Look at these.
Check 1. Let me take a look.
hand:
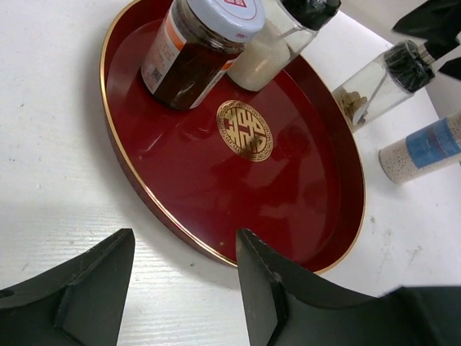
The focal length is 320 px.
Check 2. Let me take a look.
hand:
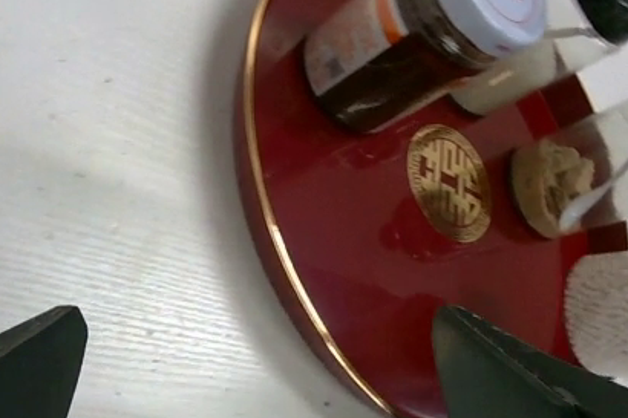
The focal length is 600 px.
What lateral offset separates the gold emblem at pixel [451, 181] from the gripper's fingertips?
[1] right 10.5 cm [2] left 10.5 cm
[1]
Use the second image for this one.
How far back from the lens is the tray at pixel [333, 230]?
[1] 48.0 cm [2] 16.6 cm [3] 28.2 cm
[3]
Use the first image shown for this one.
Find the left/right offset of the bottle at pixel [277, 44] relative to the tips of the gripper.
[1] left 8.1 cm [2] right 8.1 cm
[2]
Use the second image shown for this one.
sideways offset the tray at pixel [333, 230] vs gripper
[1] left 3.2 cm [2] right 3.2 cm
[2]
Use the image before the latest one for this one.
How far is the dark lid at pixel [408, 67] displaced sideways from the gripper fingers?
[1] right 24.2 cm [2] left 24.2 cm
[1]
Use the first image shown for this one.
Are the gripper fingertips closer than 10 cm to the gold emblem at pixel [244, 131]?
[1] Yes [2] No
[2]
